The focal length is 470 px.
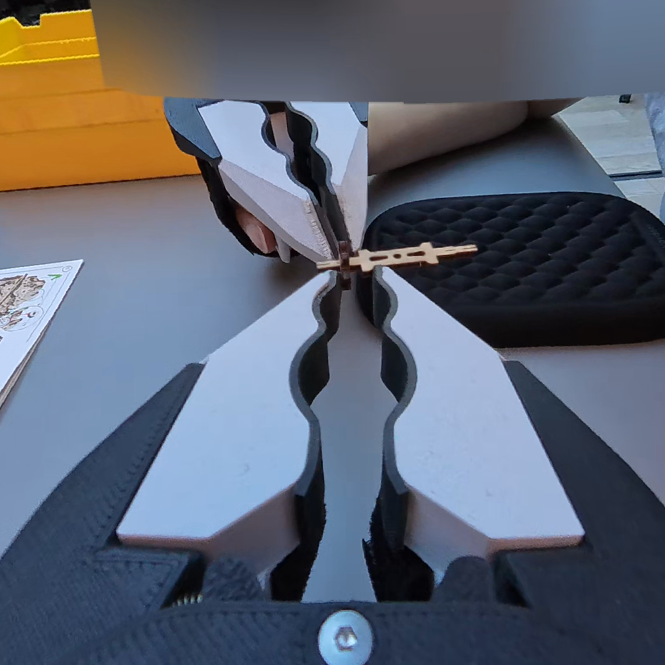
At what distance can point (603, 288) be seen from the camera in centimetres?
22.6

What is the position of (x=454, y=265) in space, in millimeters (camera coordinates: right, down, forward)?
(69, -39, 256)

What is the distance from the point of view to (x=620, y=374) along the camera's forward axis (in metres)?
0.211

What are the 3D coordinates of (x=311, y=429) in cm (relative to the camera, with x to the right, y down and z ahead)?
(-0.3, 1.6, 8.2)

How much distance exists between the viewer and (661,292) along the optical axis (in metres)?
0.218

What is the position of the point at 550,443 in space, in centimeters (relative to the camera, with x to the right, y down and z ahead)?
(3.6, 1.8, 7.6)

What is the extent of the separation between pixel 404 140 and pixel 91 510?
0.337 metres

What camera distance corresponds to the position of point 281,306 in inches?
4.51

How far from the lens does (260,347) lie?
10.1cm

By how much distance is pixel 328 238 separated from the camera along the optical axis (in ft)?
0.524

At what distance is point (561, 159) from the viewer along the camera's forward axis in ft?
1.204

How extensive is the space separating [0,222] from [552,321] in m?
0.418

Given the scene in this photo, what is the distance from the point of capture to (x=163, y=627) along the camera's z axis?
0.054 meters

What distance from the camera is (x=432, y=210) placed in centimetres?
29.9
